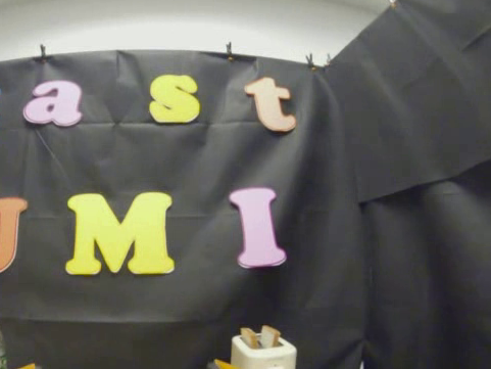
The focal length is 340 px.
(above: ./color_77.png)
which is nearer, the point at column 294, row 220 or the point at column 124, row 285 the point at column 124, row 285
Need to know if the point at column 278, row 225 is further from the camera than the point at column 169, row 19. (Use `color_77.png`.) no
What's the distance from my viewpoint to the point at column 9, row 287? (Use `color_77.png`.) about 779 millimeters
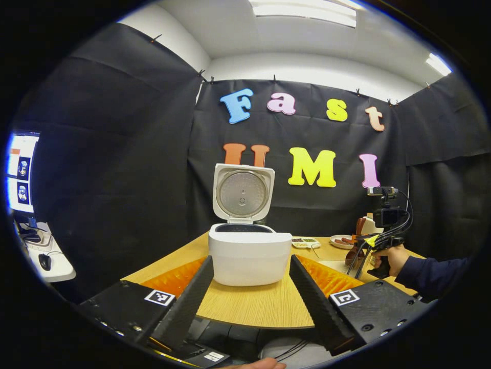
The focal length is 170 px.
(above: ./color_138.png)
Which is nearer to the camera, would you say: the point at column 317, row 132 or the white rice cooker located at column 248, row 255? the white rice cooker located at column 248, row 255
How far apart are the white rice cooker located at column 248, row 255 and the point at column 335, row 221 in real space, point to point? about 885 millimeters
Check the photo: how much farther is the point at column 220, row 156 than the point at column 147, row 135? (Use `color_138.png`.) about 322 millimeters
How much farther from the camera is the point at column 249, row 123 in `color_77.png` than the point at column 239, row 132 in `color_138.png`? 173 millimeters
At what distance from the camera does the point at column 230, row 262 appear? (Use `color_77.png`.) about 1039 millimeters
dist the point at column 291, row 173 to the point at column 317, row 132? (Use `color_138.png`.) about 400 millimeters
